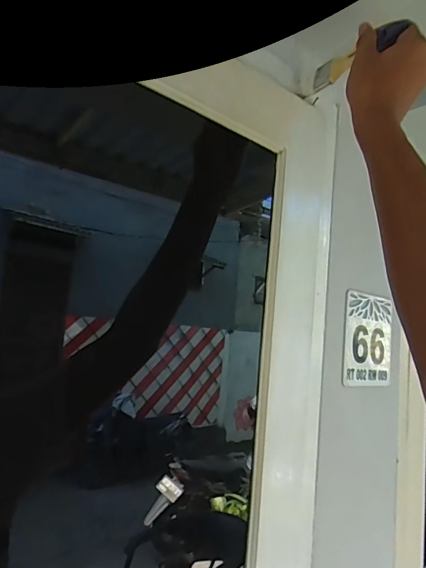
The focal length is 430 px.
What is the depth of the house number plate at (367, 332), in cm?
70.0
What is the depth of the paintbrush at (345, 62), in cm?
51.6
